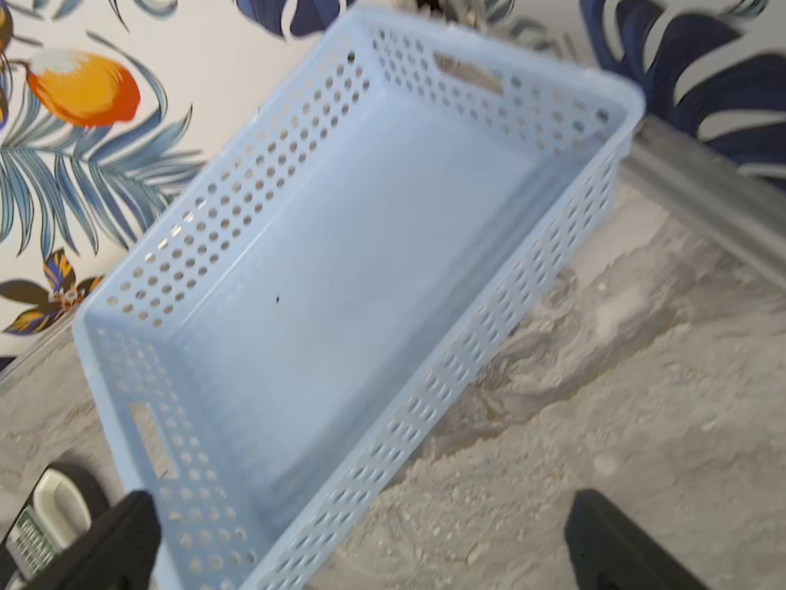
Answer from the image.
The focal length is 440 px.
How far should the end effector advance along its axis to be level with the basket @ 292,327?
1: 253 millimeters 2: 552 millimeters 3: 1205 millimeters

1

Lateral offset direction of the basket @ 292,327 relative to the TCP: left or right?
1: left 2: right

1

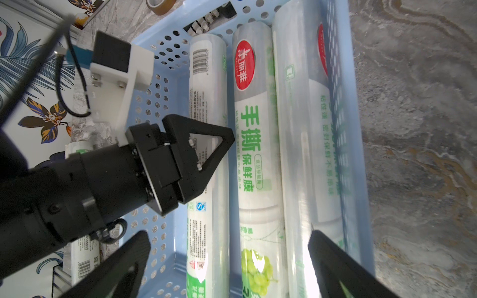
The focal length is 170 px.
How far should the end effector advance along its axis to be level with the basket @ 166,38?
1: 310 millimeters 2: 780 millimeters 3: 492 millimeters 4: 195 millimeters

4

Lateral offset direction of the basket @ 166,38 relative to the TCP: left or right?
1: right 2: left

2

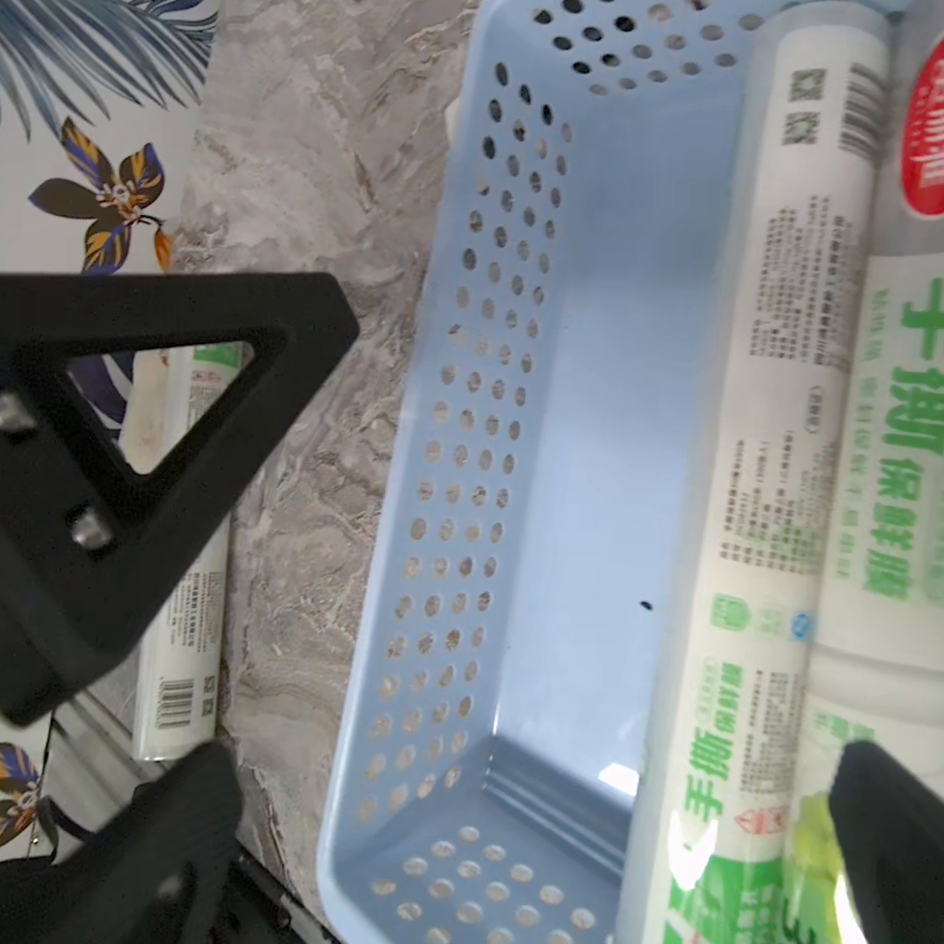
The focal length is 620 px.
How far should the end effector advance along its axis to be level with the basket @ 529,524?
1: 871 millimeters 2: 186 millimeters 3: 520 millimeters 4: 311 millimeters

2

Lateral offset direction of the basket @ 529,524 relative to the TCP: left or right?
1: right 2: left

2

